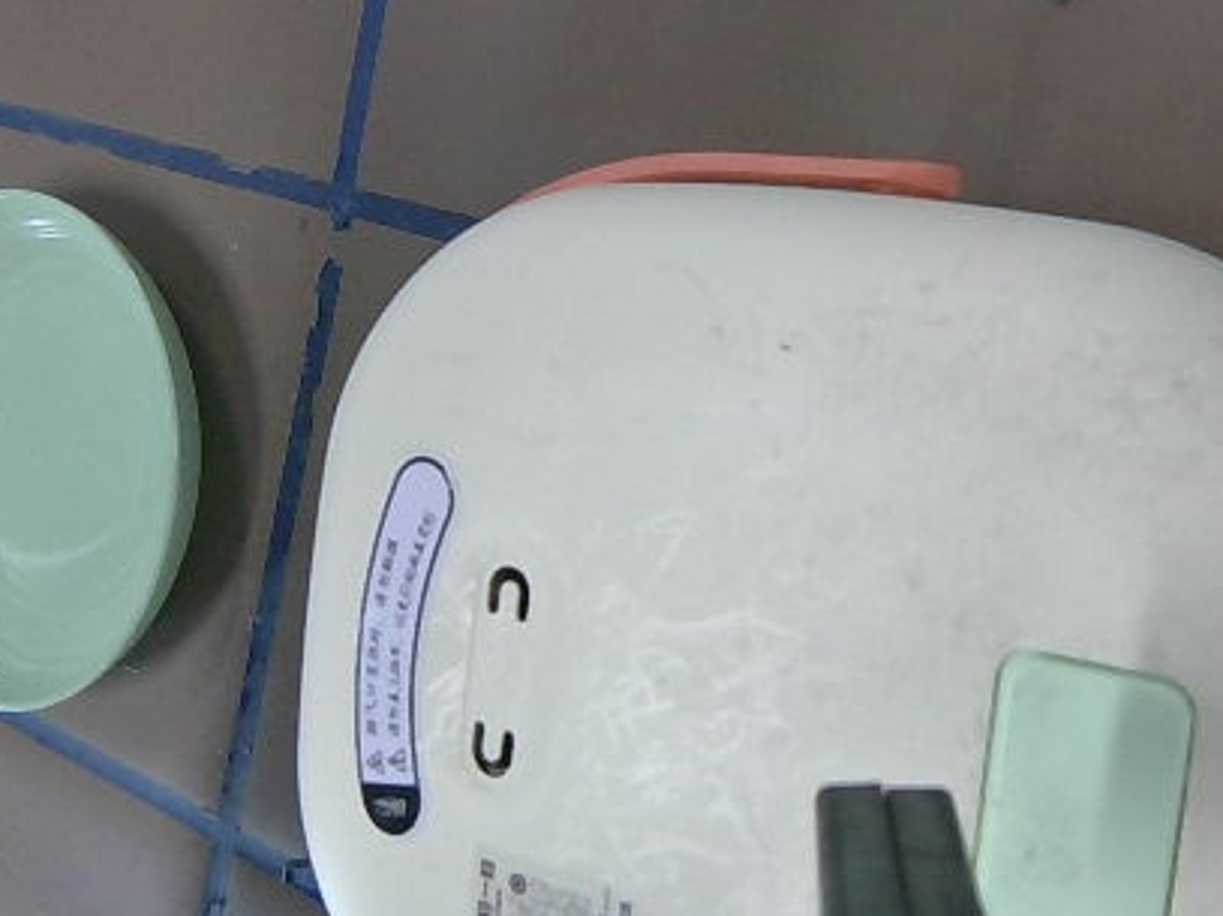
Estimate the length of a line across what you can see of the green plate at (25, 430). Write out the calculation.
Physical span ≈ 19.6 cm
Opposite edges: (24, 193), (24, 707)
Span in the image = 707 - 193 = 514 px
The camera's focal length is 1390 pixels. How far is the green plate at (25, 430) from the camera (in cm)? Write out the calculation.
Depth = focal length · physical span / span in the image = 1390 · 19.6 / 514 = 53.0 cm
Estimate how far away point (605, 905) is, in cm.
21.3
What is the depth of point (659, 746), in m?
0.208
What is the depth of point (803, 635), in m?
0.198
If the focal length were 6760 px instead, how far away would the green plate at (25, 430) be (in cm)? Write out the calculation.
Depth = focal length · physical span / span in the image = 6760 · 19.6 / 514 = 257.8 cm
